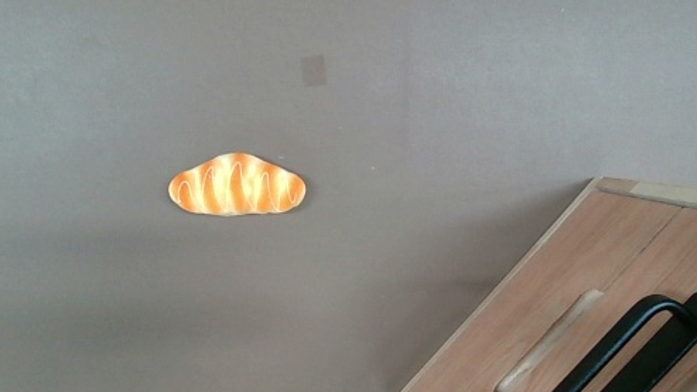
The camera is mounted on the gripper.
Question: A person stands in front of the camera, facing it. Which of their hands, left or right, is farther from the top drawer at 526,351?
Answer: Right.

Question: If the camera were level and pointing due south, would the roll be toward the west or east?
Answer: East.

